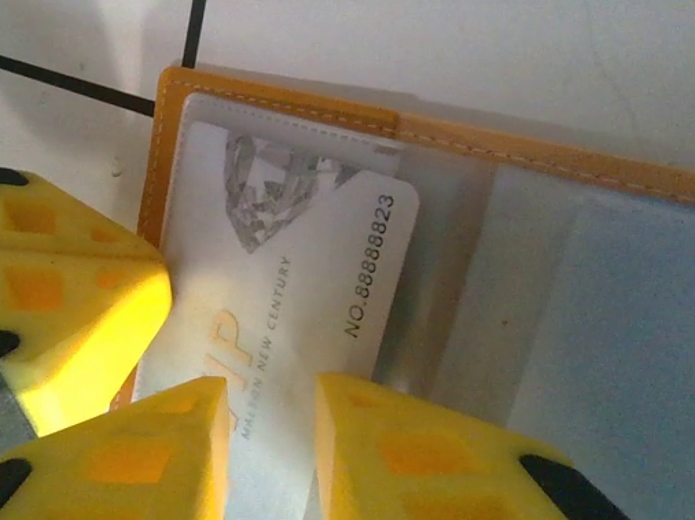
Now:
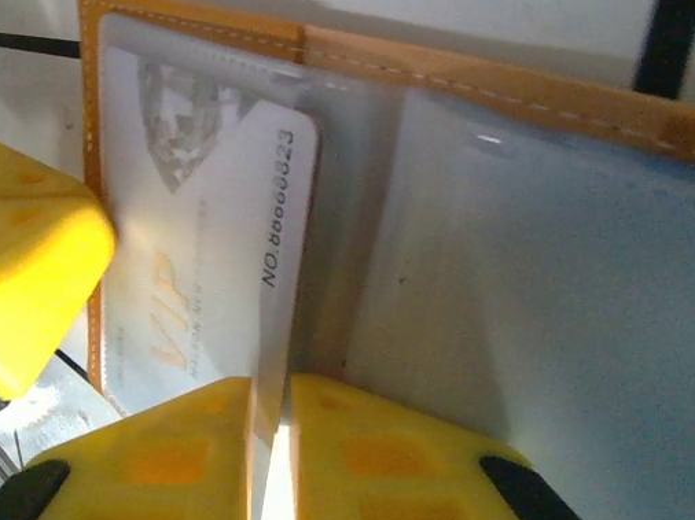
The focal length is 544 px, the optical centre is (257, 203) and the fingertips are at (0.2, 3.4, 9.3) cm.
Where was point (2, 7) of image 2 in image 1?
[58, 48]
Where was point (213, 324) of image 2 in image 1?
[281, 378]
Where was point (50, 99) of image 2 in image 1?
[101, 145]
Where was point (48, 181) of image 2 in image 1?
[122, 241]
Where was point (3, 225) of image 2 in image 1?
[92, 285]
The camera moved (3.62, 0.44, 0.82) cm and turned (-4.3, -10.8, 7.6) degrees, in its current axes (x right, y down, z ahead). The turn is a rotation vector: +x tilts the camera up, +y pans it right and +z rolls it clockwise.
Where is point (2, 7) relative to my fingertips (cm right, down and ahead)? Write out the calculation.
Match in image 1: (58, 48)
Lens distortion: small
With the camera's turn undone = (58, 48) rotated by (4.3, 10.8, -7.6) degrees = (144, 33)
Shift in x = 144 - 2 = 142 px
Pixels from centre = 144 - 257 = -113 px
Depth = (focal length * move right - pixels from centre * move ahead) / shift = (544 * 3.62 - (-113) * 0.82) / 142 = (1969.28 - (-92.66)) / 142 = 2061.94 / 142 = 14.5 cm
Right of the camera = (x - centre x) * depth / focal length = (2 - 257) * 14.5 / 544 = -6.8 cm
Down from the camera = (y - centre y) * depth / focal length = (7 - 203) * 14.5 / 544 = -5.2 cm
From the fingertips = (right, down, depth) - fingertips = (-6.8, -5.2, 14.5) - (0.2, 3.4, 9.3) = (-7.0, -8.6, 5.2) cm
Between the fingers? no
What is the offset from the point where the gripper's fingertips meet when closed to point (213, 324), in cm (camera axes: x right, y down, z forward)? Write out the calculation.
Match in image 1: (281, 378)
Lens distortion: small
With the camera's turn undone = (281, 378) rotated by (4.3, 10.8, -7.6) degrees = (405, 327)
Shift in x = 405 - 213 = 192 px
Pixels from centre = 405 - 257 = 148 px
Depth = (focal length * move right - pixels from centre * move ahead) / shift = (544 * 3.62 - 148 * 0.82) / 192 = (1969.28 - 121.36) / 192 = 1847.92 / 192 = 9.6 cm
Right of the camera = (x - centre x) * depth / focal length = (213 - 257) * 9.6 / 544 = -0.8 cm
Down from the camera = (y - centre y) * depth / focal length = (324 - 203) * 9.6 / 544 = 2.1 cm
From the fingertips = (right, down, depth) - fingertips = (-0.8, 2.1, 9.6) - (0.2, 3.4, 9.3) = (-1.0, -1.3, 0.3) cm
Between the fingers? maybe
